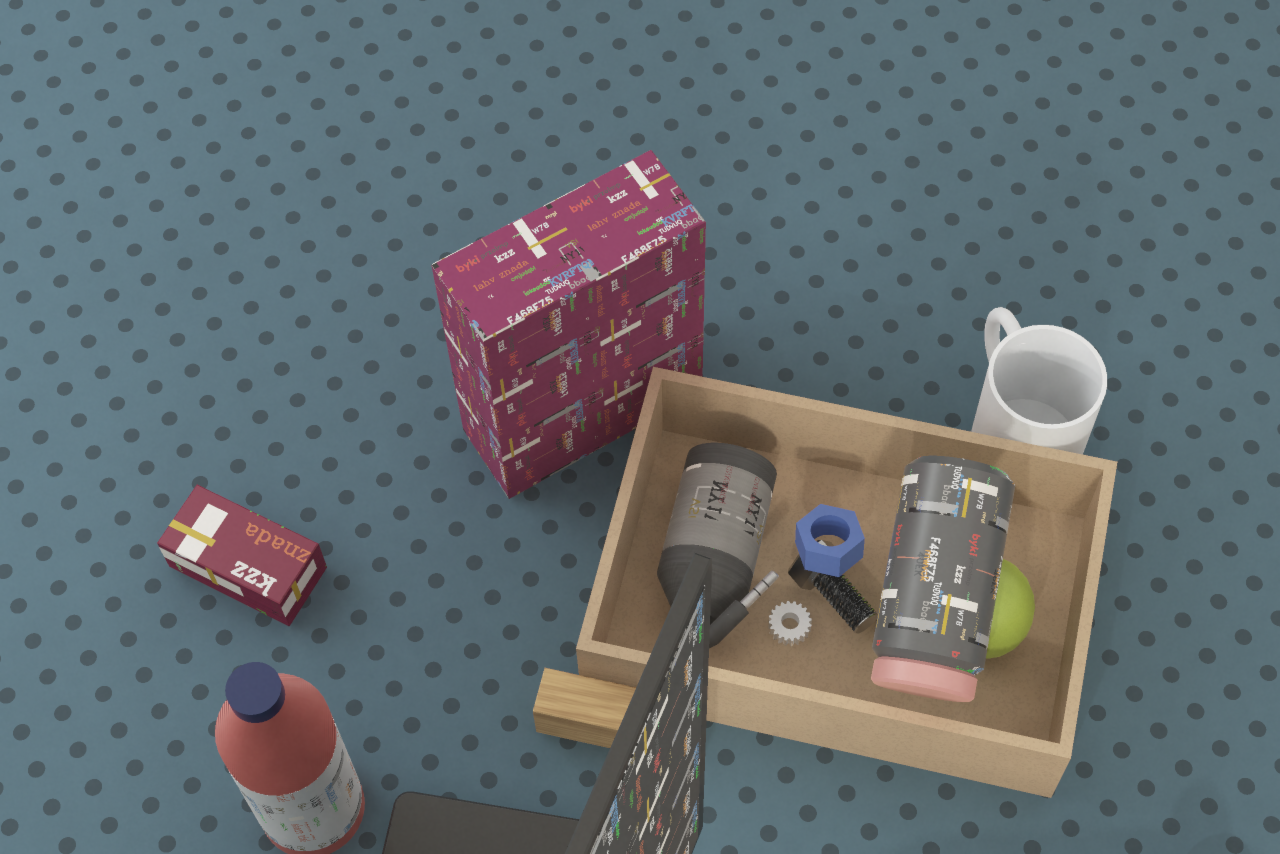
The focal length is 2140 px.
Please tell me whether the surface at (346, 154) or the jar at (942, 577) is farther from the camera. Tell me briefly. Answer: Farther: the surface at (346, 154)
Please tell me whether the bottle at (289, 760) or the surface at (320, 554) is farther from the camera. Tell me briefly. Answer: Farther: the surface at (320, 554)
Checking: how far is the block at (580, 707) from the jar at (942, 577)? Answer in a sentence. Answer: They're about 0.24m apart.
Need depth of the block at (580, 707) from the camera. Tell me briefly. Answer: Roughly 1.31m from the viewpoint.
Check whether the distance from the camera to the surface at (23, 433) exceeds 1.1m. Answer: Yes
